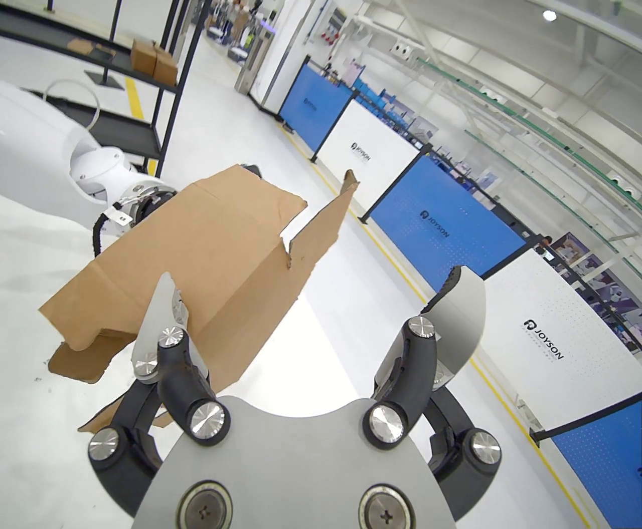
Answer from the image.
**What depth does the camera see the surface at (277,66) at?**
I'd estimate 3.12 metres.

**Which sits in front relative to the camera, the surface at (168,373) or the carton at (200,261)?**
The surface at (168,373), it seems.

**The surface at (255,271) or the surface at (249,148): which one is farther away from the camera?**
It would be the surface at (249,148).

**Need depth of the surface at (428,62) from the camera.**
Depth: 3.98 metres.

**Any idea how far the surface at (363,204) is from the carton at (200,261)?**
About 3.03 metres.

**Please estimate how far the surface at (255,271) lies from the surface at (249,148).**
I get 2.79 metres.

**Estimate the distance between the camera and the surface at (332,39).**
I'd estimate 3.02 metres.

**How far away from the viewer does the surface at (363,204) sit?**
It's about 3.00 metres away.

